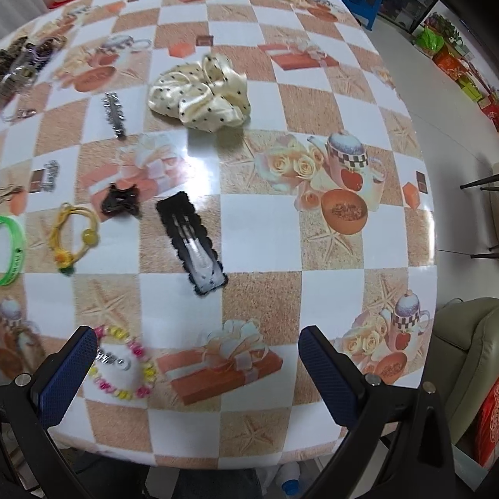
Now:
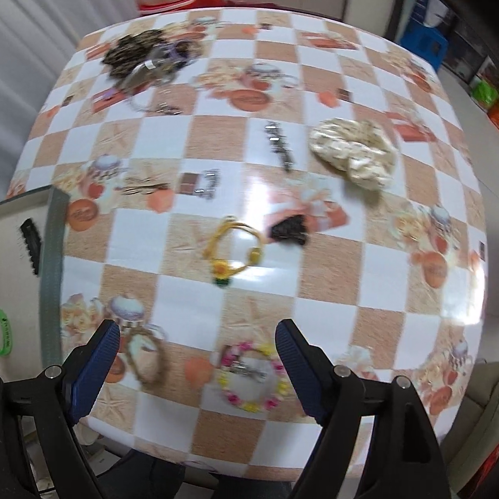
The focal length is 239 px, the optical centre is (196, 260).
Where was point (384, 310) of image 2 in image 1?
[264, 273]
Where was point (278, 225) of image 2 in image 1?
[105, 200]
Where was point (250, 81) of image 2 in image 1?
[99, 59]
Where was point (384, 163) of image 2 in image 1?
[228, 95]
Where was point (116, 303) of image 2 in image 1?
[3, 306]
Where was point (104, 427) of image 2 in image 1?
hidden
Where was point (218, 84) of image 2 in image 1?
[69, 72]
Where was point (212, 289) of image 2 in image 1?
[62, 279]
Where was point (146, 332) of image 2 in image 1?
[26, 329]
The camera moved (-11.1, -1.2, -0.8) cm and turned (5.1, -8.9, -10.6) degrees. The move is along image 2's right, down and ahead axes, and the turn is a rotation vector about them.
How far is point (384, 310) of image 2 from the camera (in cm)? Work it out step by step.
Same point in image 1: (264, 273)
Lens distortion: too large to triangulate
Estimated depth ≈ 18.2 cm
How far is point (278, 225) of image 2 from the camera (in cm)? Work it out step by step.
Same point in image 1: (105, 200)
Lens distortion: too large to triangulate
Estimated depth ≈ 20.7 cm
